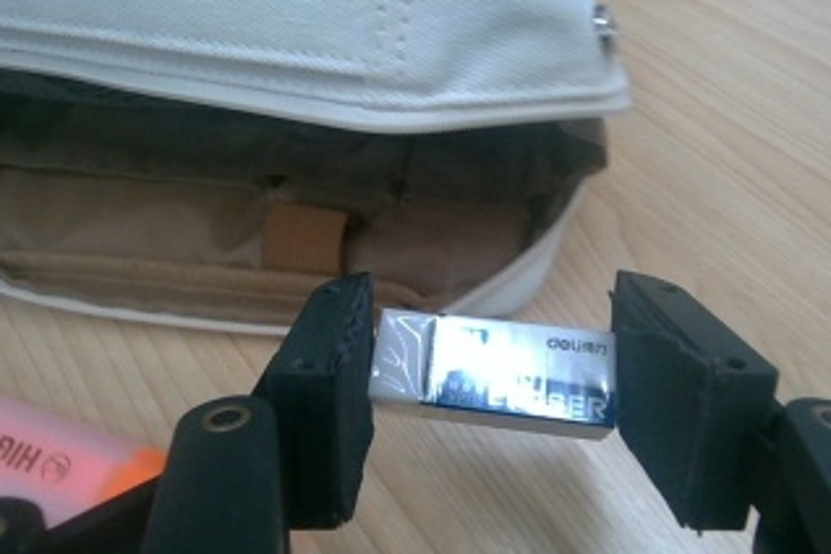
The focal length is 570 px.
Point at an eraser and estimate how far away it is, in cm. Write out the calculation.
Position in the image: (508, 374)
Endpoints: (375, 361), (611, 386)
Apparent size = √((611 − 375)² + (386 − 361)²) = 237 px
Physical size ≈ 3.6 cm
Distance from the camera = focal length × physical size ÷ apparent size = 570 × 3.6 ÷ 237 = 8.7 cm
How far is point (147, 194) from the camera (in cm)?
18.6
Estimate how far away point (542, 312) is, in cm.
16.2
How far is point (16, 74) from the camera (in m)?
0.134
